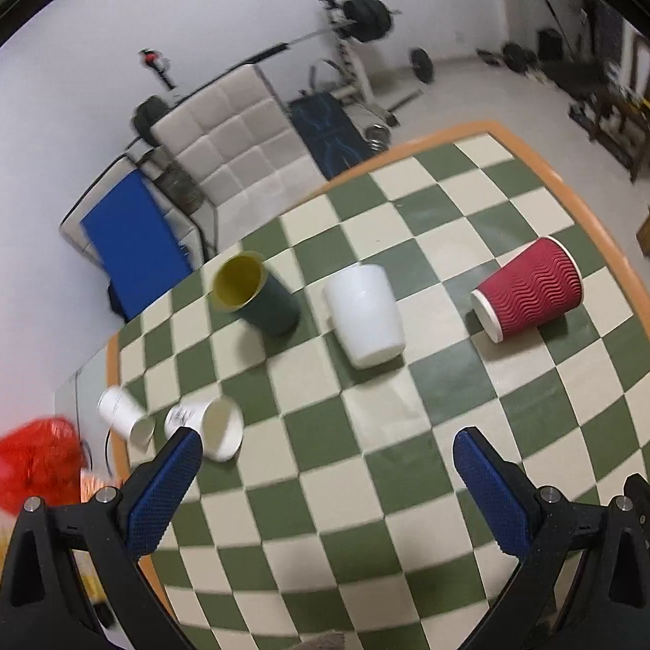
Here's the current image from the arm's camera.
Query: Imagine sliding the dark green cup at (254, 300) to where the white cup at (367, 315) is: how far left/right, up/down and forward/back does it go, by the camera's axes? In meters, please. Use signs: + is left and up and forward.
Result: [-0.111, -0.016, -0.008]
Query: left or right: which way does the white cup at (367, 315) go to reach the red ribbed cup at (529, 295)?
Result: right
Query: Quick one: the dark green cup at (254, 300) narrower than 0.1 m?
Result: Yep
